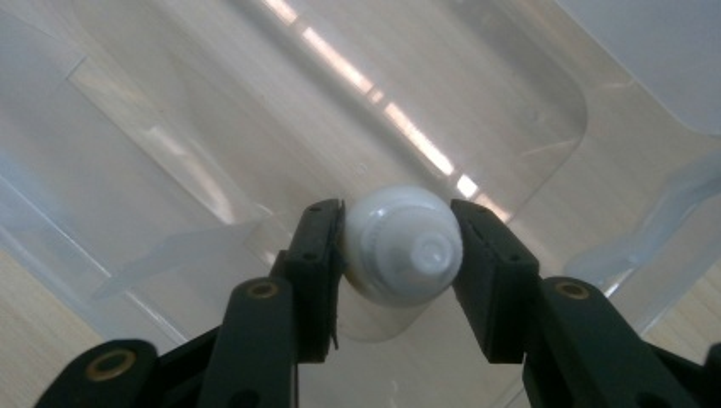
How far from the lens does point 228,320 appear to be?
0.06m

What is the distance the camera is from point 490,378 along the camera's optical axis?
0.19 metres

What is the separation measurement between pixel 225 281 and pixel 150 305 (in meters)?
0.04

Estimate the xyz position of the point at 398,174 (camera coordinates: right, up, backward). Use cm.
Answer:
(2.0, 1.5, -19.1)

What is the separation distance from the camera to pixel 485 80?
0.622ft

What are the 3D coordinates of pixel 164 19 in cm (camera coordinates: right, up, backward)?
(-9.9, 9.4, -18.6)

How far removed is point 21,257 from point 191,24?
0.15 metres

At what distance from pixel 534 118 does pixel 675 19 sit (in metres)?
0.09

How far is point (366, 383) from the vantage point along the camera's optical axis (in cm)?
19.4

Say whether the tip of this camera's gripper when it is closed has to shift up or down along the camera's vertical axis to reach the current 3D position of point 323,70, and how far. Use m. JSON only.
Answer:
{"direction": "up", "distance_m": 0.075}

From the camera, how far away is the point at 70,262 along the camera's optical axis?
19.0 cm

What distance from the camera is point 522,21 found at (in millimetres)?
189

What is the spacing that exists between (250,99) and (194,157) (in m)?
0.04

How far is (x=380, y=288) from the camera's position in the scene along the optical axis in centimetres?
8.2

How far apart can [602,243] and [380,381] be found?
0.14 m

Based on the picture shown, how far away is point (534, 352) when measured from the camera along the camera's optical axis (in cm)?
7.0

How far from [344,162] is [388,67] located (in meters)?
0.05

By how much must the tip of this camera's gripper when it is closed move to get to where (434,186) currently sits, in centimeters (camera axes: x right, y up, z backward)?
(3.0, 1.6, -7.9)

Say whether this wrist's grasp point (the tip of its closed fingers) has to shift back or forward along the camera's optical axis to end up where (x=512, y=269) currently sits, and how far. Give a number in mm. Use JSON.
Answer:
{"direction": "back", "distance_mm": 39}

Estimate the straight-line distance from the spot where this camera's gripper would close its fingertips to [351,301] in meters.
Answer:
0.09

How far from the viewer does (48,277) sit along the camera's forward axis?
19.0cm

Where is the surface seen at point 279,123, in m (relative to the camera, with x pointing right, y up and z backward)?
(-0.041, 0.041, -0.189)
